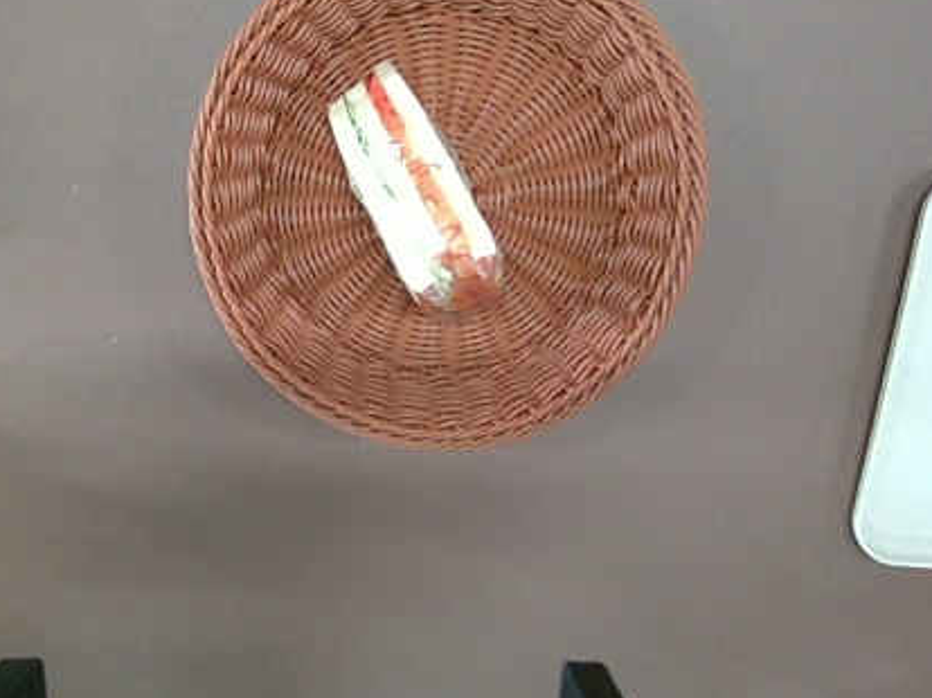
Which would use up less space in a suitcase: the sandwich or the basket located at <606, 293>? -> The sandwich.
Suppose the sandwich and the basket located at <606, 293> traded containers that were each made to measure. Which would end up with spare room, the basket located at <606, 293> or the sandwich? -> The sandwich.
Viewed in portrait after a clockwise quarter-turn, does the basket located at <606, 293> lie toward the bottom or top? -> Bottom.
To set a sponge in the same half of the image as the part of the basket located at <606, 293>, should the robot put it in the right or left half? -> Right.
